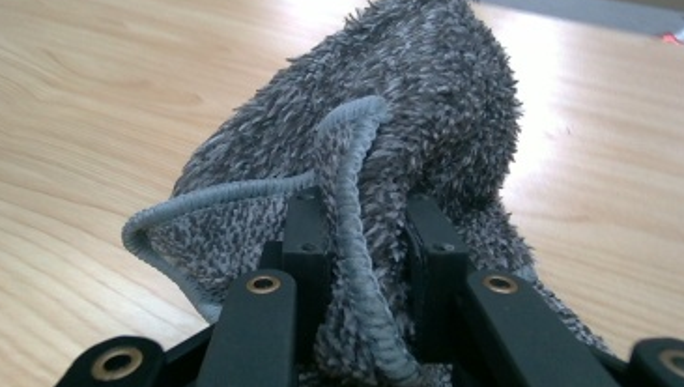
point (x=191, y=8) rearward offset from point (x=363, y=215) (inches): 10.5
nearest to cam (point (x=595, y=210)|point (x=245, y=286)): point (x=245, y=286)
spatial distance point (x=191, y=8) to point (x=363, y=215) (inches): 13.5
camera-to-point (x=425, y=229) distance (inches): 3.2
farther one between point (x=625, y=326) and point (x=165, y=161): point (x=165, y=161)
point (x=425, y=229) distance from point (x=245, y=286) (inches): 1.4
